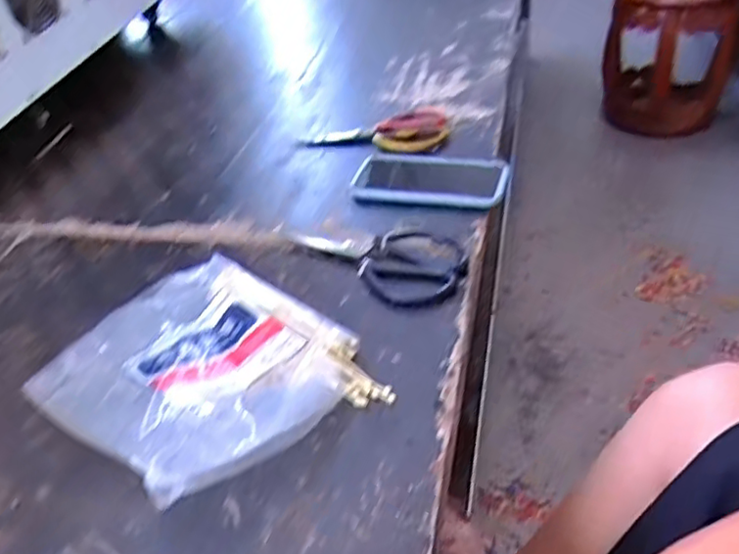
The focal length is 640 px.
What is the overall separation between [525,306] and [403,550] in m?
0.955

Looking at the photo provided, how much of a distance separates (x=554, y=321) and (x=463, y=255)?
0.728 m

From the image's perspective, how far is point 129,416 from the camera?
18.42 inches

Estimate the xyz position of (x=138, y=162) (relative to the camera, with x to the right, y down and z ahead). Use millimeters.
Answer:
(-300, -149, 842)

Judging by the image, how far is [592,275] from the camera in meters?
1.379

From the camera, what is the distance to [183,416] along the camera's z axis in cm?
45.2

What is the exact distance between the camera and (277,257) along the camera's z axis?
2.127 feet

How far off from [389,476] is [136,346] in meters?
0.251

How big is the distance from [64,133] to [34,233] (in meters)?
0.274

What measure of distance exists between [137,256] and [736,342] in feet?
3.501

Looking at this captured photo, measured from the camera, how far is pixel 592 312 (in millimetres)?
1280

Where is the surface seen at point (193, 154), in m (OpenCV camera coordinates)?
(-0.241, -0.169, 0.885)

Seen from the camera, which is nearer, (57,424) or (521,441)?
(57,424)

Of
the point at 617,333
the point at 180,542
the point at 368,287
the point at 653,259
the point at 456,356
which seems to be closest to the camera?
the point at 180,542

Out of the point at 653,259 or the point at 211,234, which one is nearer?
the point at 211,234

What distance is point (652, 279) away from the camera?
1.337 meters

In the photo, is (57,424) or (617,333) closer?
(57,424)

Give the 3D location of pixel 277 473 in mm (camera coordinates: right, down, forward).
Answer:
(-66, 141, 461)

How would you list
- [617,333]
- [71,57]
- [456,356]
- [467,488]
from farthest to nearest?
1. [617,333]
2. [71,57]
3. [467,488]
4. [456,356]

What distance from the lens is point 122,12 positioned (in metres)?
1.134

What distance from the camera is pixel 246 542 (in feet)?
1.384

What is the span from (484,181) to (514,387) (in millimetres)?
542

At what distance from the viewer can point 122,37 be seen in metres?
1.342
